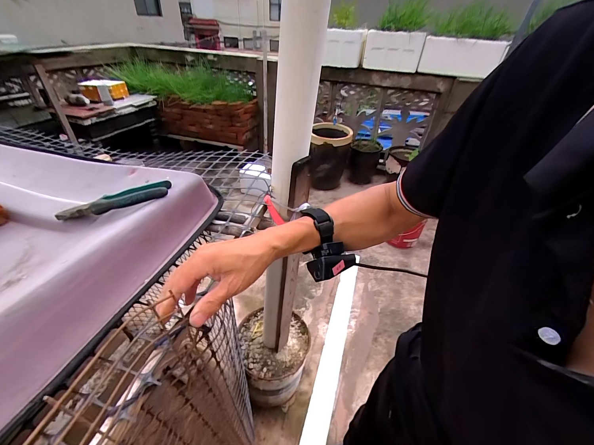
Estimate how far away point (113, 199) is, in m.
0.448
